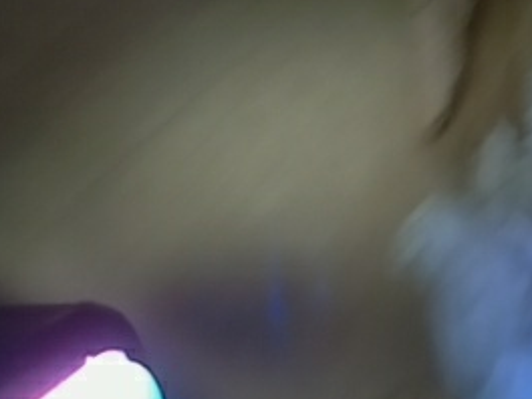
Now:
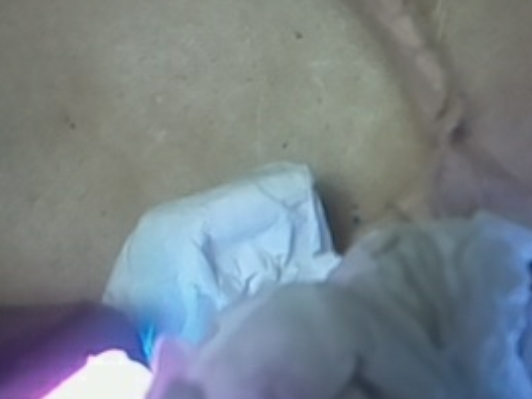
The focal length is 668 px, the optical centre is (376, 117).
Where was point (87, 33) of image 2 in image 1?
[292, 225]
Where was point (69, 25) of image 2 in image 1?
[279, 223]
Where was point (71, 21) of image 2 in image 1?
[279, 220]
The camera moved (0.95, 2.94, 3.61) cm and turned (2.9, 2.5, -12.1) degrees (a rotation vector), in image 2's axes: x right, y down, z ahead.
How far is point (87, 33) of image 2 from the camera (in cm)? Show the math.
Same point in image 1: (292, 225)
Lens distortion: small
Without the rotation = (292, 225) rotated by (-2.9, -2.5, 12.1) degrees = (237, 237)
Parallax in y = 237 − 33 = 204 px
Pixels from centre = 237 − 117 = 120 px
Depth = (focal length × move down − pixels from centre × move ahead) ÷ parallax = (668 × 2.94 − 120 × 3.61) ÷ 204 = (1963.92 − 433.2) ÷ 204 = 1530.72 ÷ 204 = 7.5 cm
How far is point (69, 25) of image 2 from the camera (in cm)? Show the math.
Same point in image 1: (279, 223)
Lens distortion: too large to triangulate
Depth by eye ≈ 7.4 cm
